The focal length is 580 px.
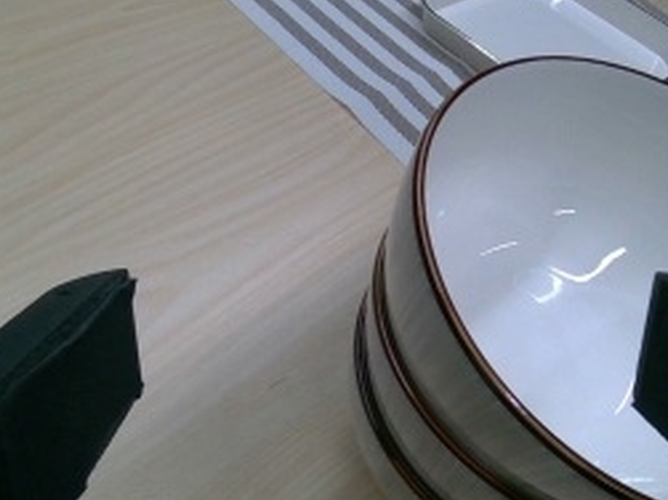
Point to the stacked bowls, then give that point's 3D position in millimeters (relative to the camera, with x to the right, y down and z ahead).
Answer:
(624, 280), at (87, 9, 172)

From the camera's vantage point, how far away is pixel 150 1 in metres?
0.366

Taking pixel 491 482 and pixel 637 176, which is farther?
pixel 637 176

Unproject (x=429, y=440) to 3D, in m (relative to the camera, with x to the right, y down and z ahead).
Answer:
(0.022, 0.043, 0.129)

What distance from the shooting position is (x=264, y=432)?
212mm

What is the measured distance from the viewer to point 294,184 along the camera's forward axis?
0.946ft

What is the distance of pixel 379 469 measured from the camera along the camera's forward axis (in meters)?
0.167

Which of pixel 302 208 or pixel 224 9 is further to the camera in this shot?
pixel 224 9

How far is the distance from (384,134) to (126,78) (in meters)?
0.144

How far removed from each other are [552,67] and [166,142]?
0.657 ft

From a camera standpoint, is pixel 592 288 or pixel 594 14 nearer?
pixel 592 288

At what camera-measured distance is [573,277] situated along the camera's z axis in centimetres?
17.6

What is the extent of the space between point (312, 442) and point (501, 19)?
0.330m

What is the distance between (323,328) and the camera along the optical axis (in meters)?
0.242

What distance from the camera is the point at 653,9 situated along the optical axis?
0.457m

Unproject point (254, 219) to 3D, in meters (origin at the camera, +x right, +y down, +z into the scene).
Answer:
(-0.037, -0.014, 0.272)

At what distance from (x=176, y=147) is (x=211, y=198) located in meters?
0.038

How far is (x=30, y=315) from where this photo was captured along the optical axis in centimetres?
7.8
